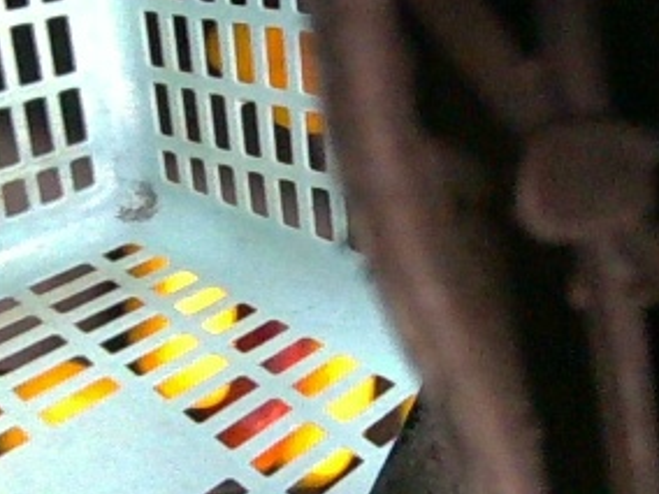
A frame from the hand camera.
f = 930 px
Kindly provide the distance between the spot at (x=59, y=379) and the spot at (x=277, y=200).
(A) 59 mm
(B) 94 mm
(B) 94 mm
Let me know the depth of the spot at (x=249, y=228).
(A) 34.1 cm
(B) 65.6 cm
(A) 34.1 cm
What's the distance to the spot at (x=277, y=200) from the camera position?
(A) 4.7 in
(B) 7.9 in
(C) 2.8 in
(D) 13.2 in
(D) 13.2 in
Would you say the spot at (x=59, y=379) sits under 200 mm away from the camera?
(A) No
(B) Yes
(A) No
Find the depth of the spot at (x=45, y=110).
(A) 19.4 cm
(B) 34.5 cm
(B) 34.5 cm
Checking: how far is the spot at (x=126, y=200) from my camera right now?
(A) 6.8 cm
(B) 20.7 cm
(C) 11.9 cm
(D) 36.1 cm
(D) 36.1 cm
